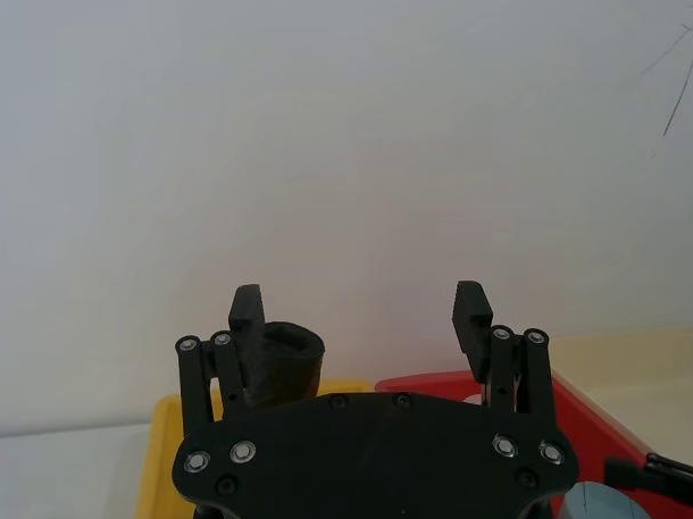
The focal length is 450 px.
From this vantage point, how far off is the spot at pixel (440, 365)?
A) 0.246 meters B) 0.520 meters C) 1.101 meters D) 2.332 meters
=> B) 0.520 meters
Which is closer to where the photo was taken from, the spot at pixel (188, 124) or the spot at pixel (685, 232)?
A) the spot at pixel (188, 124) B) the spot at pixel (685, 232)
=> A) the spot at pixel (188, 124)
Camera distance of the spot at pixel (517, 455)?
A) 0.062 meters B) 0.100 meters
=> B) 0.100 meters
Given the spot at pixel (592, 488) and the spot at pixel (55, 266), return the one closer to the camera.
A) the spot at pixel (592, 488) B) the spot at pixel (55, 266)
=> A) the spot at pixel (592, 488)
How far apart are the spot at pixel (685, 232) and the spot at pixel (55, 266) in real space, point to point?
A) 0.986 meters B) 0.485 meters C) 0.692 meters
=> C) 0.692 meters
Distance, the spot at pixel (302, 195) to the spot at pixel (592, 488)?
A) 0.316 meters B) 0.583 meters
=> A) 0.316 meters
